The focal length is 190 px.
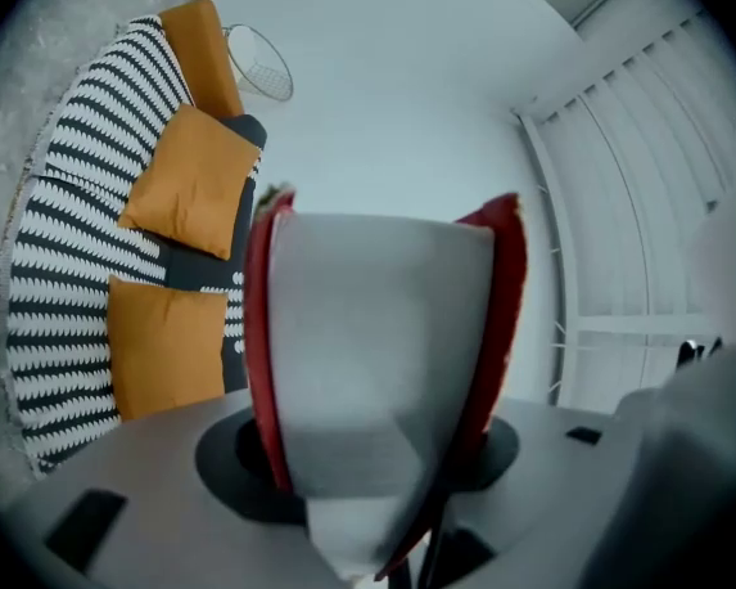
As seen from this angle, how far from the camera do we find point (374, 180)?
33.67 inches

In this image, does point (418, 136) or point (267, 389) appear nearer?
point (267, 389)

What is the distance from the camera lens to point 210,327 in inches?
20.20

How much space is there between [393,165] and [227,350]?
3.720ft

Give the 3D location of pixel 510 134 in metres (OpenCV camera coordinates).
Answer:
(1.270, -1.393, 1.163)

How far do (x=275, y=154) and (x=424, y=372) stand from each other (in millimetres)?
1070

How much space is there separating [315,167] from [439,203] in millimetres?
660

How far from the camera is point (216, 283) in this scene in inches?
23.28

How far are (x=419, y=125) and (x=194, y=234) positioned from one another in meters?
1.308

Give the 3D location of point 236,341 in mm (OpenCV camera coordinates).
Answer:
(-505, 186, 653)

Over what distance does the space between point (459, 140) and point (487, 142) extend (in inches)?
12.43

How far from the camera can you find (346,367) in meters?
0.056

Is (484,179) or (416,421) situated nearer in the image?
(416,421)

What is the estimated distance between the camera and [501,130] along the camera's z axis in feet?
3.719

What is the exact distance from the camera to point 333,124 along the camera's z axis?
811 mm

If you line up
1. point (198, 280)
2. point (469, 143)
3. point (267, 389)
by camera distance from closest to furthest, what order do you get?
point (267, 389), point (198, 280), point (469, 143)

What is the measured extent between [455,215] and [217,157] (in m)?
1.107

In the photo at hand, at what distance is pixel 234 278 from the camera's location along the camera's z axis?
2.119ft

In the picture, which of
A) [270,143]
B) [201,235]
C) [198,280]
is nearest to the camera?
[201,235]

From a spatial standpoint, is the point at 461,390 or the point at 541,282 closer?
the point at 461,390

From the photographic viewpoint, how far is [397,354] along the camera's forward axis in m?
0.056

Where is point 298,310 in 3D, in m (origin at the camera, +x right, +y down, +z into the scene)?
(-0.019, 0.005, 0.052)

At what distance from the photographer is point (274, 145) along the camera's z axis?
735 mm
